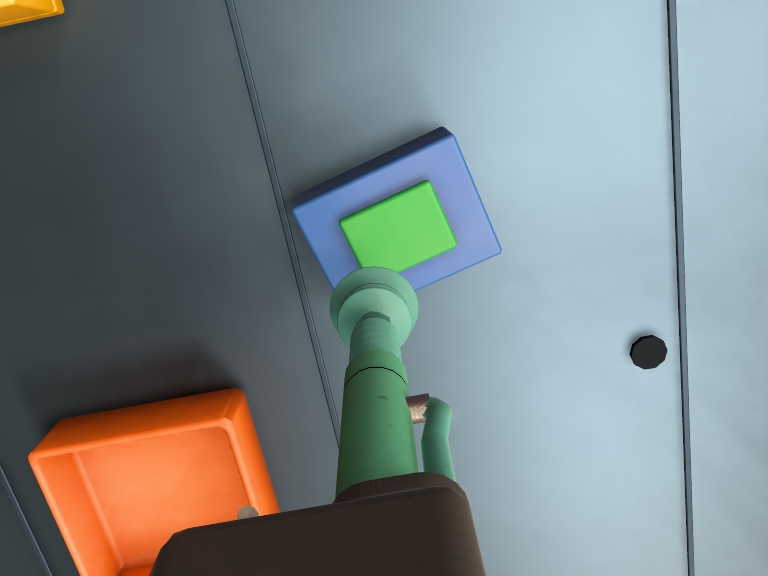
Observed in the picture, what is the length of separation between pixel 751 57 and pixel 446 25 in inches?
5.81

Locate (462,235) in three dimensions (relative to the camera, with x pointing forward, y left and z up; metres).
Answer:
(0.285, -0.036, 0.024)

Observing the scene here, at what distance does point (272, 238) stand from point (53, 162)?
113 mm

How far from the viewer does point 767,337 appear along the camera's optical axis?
349 millimetres

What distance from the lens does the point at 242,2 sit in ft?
0.94

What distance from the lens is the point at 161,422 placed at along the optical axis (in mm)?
325

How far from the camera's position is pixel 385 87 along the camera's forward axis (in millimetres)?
301

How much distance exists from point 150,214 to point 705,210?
0.29m

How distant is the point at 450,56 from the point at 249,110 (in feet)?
0.33

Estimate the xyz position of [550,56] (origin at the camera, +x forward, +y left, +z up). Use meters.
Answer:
(0.298, -0.079, 0.110)

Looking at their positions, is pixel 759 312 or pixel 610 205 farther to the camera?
pixel 759 312

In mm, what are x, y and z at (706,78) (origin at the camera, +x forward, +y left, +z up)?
(302, -156, 101)

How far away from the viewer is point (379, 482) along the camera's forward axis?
0.12 meters

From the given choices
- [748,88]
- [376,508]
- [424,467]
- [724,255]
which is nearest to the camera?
[376,508]

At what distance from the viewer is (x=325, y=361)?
349 millimetres

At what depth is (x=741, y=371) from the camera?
356mm

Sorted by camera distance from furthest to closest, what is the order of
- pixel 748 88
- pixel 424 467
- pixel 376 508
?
pixel 748 88
pixel 424 467
pixel 376 508

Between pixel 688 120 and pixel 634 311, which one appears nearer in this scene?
pixel 688 120

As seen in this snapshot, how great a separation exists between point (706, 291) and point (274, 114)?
247 millimetres

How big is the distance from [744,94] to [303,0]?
0.22 meters

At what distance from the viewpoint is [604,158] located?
31.4 centimetres

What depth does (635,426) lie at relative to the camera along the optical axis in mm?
366
